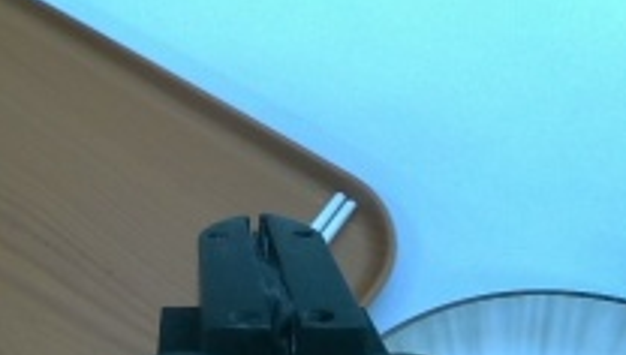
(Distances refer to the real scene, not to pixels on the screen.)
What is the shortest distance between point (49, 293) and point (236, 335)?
0.18 metres

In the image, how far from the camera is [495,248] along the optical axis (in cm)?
25.7

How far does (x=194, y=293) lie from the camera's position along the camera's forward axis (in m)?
0.24

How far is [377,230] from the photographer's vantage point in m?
0.25

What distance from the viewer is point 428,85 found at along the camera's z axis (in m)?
0.30

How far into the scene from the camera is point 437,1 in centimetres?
33.7

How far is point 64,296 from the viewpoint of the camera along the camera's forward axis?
23.3 cm

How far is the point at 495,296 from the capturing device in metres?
0.21

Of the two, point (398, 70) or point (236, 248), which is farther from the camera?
point (398, 70)

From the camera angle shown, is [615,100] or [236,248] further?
[615,100]

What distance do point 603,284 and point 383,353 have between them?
19.5 cm

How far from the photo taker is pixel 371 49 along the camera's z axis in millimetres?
318

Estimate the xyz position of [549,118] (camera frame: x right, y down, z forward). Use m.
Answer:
(0.096, -0.023, 0.295)

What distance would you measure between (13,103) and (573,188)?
242 mm

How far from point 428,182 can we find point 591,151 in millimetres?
66

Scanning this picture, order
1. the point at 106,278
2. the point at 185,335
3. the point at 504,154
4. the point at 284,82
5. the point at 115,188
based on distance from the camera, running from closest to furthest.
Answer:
the point at 185,335 → the point at 106,278 → the point at 115,188 → the point at 504,154 → the point at 284,82

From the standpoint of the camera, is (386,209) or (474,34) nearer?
(386,209)

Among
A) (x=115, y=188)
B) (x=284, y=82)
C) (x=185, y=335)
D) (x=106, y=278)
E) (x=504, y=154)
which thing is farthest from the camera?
(x=284, y=82)

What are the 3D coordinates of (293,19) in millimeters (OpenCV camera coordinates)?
(-11, -76, 329)

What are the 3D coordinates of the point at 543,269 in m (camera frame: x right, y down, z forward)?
(0.082, 0.034, 0.253)

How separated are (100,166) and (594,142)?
0.20 meters

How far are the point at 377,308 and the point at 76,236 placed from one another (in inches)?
4.68

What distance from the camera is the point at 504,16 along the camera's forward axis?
332 mm
